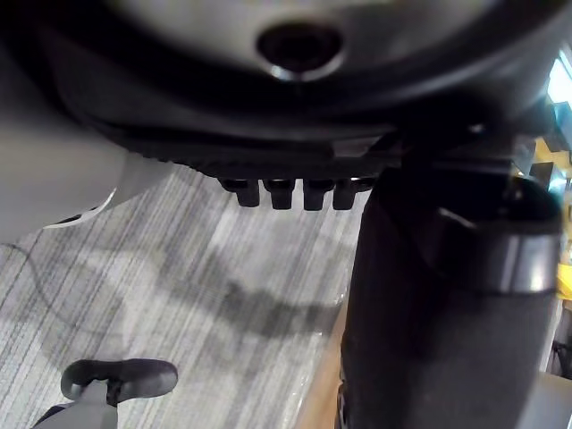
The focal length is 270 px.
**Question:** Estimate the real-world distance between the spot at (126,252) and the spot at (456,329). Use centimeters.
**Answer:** 61.8 centimeters.

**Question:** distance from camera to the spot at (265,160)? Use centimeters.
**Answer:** 6.8 centimeters.

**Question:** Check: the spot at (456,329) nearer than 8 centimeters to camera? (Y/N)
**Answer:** Y.

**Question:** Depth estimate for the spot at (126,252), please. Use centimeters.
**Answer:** 53.8 centimeters.

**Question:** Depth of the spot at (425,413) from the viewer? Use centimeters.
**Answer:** 4.7 centimeters.

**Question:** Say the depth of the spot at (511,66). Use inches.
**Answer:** 1.6 inches.

